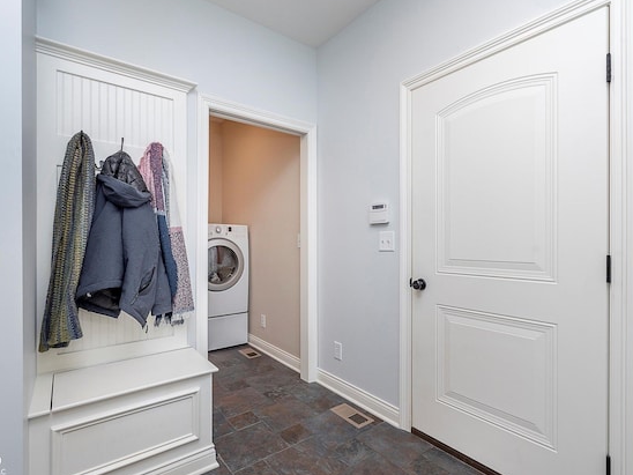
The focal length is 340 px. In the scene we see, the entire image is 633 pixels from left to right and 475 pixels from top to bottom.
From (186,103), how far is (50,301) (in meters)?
1.28

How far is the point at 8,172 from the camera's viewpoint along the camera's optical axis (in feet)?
3.77

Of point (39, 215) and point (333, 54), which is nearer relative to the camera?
point (39, 215)

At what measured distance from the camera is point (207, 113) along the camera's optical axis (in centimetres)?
215

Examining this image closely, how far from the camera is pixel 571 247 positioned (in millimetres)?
1287

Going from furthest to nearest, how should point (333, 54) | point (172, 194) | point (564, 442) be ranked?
point (333, 54) → point (172, 194) → point (564, 442)

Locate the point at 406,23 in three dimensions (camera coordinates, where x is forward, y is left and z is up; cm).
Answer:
(194, -53, 125)

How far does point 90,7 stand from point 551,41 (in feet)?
7.28

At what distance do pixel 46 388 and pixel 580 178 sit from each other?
2.37 m

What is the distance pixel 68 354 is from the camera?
172 centimetres

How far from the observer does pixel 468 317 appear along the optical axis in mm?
1635

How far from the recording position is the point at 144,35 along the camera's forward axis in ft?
6.42

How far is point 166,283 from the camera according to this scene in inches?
70.8

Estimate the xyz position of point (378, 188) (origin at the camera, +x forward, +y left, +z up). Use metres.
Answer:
(2.12, -0.40, 0.31)

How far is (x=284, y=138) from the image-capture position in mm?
3064

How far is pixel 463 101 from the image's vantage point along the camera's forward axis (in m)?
1.64

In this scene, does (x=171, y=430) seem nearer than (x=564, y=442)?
No

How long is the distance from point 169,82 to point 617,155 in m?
2.18

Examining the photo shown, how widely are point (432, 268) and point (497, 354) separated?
50cm

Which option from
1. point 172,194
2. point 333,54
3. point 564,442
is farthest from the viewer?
point 333,54

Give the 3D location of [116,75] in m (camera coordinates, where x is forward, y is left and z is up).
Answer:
(1.84, 1.07, 0.87)

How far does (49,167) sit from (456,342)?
2.18 m

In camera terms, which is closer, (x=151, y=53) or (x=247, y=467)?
(x=247, y=467)
